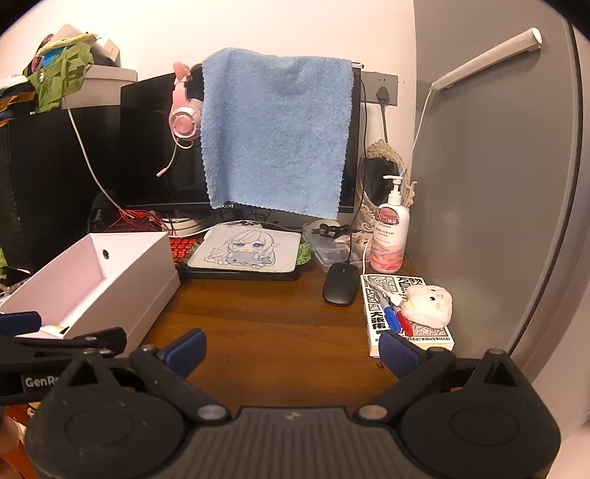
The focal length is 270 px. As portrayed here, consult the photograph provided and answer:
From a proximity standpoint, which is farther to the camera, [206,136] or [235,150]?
[235,150]

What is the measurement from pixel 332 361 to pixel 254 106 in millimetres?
514

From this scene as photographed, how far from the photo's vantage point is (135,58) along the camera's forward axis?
0.549 meters

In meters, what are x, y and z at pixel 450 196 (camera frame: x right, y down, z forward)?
(0.266, -0.120, 0.401)

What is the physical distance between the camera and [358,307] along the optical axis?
457 mm

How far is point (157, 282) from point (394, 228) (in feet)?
1.448

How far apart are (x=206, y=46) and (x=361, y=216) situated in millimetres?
646

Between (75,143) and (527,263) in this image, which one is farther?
(75,143)

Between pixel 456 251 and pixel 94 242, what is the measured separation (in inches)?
27.19

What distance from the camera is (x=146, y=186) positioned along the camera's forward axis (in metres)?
0.624

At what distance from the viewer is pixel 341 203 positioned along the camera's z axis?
617 mm

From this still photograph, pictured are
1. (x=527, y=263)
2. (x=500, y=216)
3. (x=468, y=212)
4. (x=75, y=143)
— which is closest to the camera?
(x=527, y=263)

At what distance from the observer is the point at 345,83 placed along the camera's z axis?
0.485 metres

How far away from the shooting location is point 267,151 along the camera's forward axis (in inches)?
22.07

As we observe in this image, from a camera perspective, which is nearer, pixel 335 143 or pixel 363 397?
pixel 363 397

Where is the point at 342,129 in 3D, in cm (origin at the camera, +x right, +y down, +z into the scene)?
(10.4, -30.1, 53.6)

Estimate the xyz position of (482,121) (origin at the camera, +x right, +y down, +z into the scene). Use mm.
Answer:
(259, -201, 271)

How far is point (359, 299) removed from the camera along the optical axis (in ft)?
1.563

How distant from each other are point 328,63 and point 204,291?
1.778ft

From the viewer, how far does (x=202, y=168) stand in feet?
1.953

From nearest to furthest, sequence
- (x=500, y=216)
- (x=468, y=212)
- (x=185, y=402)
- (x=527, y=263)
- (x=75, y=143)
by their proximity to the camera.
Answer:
(x=185, y=402)
(x=527, y=263)
(x=500, y=216)
(x=468, y=212)
(x=75, y=143)

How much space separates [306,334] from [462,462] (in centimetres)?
36.8

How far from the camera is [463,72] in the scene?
27.0 cm
